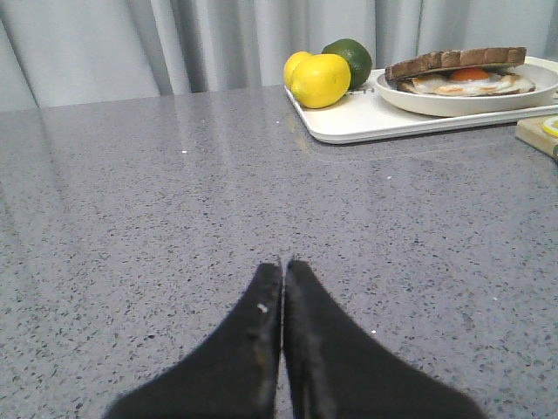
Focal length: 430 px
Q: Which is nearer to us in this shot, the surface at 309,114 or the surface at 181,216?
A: surface at 181,216
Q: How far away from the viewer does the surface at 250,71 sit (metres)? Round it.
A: 0.71
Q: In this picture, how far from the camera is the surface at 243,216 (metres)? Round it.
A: 0.31
